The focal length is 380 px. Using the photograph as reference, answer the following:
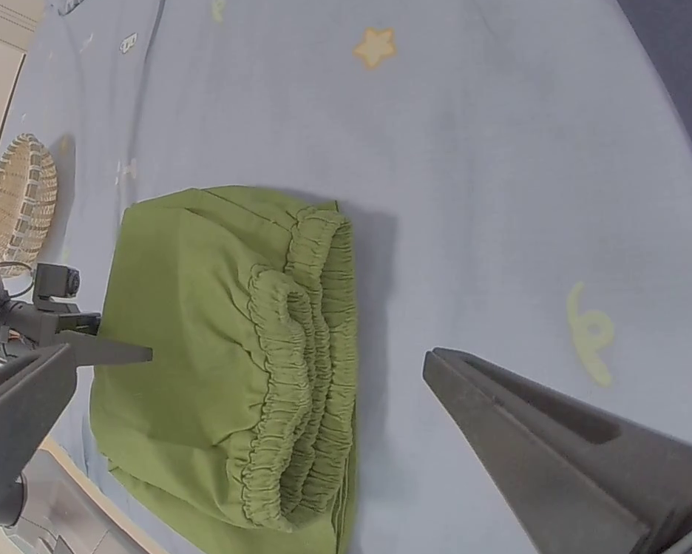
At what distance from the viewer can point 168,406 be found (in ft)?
0.847

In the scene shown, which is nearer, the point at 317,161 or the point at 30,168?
the point at 317,161

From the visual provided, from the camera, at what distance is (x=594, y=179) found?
192 mm

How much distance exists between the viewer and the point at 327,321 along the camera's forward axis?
23.9cm

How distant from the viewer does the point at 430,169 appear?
0.235 meters

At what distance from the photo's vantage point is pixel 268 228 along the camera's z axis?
0.825ft

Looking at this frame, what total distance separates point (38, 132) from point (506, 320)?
3.018ft

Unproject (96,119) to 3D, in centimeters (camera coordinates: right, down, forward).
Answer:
(-38.1, -23.0, 46.8)

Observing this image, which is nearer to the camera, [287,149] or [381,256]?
[381,256]

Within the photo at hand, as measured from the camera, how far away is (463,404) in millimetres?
90

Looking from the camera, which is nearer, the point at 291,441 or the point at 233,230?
the point at 291,441

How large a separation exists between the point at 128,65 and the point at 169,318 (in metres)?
0.411

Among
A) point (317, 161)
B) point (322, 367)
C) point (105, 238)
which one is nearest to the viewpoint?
point (322, 367)

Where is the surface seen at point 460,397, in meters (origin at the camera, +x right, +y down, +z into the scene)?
(0.026, 0.028, 0.090)

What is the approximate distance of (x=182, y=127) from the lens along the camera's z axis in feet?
1.168

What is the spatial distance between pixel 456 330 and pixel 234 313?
0.131 meters

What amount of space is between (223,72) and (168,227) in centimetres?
17.1

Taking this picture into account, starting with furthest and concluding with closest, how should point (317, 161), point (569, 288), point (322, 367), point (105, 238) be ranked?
point (105, 238) → point (317, 161) → point (322, 367) → point (569, 288)

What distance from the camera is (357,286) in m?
0.256

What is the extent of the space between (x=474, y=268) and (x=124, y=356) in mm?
243

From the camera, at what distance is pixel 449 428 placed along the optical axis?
224mm

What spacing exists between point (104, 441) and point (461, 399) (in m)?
0.308

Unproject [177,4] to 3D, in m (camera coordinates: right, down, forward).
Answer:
(-0.215, -0.361, 0.389)
